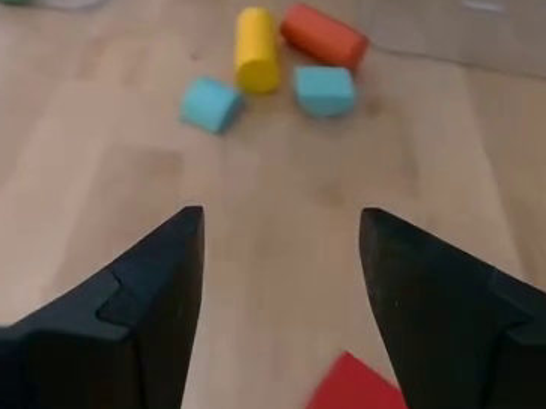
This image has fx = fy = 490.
Q1. To pick up the small blue block near (211, 99), how wide is it across (m)? No need to be exact. Digits only.
A1. 0.03

Q2. closest to cam between the small blue block near (211, 99) and the red block near (355, 394)?
A2. red block

